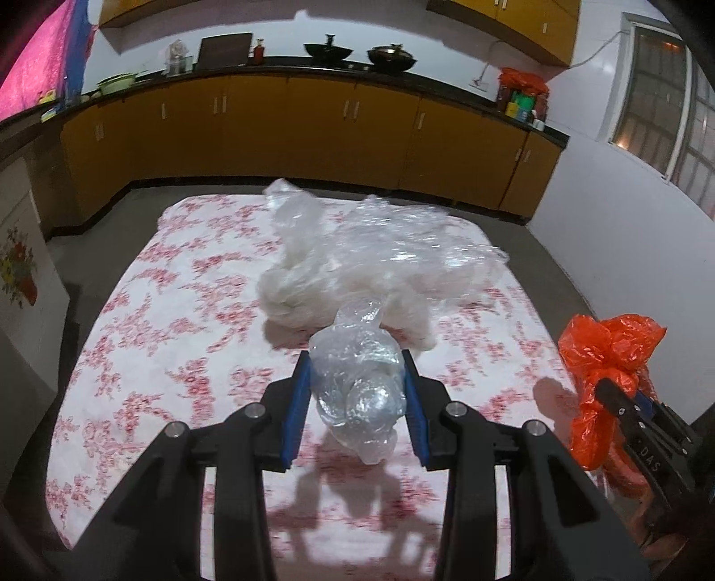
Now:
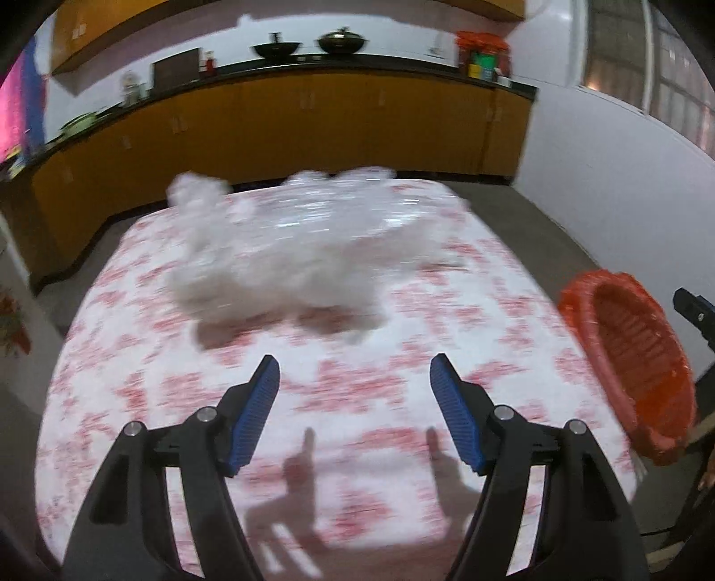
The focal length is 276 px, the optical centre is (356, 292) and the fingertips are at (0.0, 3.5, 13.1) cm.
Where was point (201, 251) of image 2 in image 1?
[298, 261]
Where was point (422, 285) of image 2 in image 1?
[463, 319]
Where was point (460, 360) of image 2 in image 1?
[487, 385]
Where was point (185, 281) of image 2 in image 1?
[282, 286]
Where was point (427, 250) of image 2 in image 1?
[469, 290]
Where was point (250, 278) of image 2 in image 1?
[336, 292]
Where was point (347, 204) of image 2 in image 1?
[412, 240]
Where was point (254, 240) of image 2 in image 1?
[340, 258]
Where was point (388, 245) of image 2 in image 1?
[440, 282]
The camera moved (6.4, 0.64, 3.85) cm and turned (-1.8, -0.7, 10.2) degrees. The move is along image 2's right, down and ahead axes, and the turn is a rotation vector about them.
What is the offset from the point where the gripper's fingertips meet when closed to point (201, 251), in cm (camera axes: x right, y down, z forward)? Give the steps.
In image 1: (298, 261)
Lens distortion: too large to triangulate
Depth by eye ≈ 17.5 cm
Right of the camera ≈ -11.2 cm
Down from the camera ≈ -3.0 cm
Offset = (right, down, depth) − fingertips = (-11.2, -3.0, 17.5) − (0.0, 3.5, 13.1) = (-11.2, -6.5, 4.4) cm
Between the fingers? no
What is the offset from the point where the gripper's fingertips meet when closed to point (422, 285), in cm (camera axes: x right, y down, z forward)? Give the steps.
In image 1: (463, 319)
Lens distortion: too large to triangulate
Depth by eye ≈ 25.4 cm
Right of the camera = (x − centre x) × depth / focal length = (422 − 356) × 25.4 / 276 = 6.1 cm
Down from the camera = (y − centre y) × depth / focal length = (285 − 292) × 25.4 / 276 = -0.6 cm
Offset = (right, down, depth) − fingertips = (6.1, -0.6, 25.4) − (0.0, 3.5, 13.1) = (6.1, -4.1, 12.3) cm
Between the fingers? no
